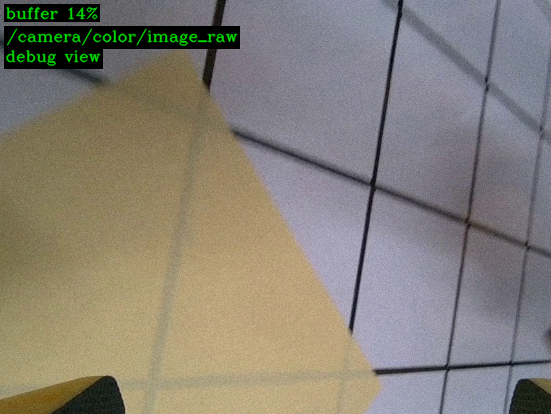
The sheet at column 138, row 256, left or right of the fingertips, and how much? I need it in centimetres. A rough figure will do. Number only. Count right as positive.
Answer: -6
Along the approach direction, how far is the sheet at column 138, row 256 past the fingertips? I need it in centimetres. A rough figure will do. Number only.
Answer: 6
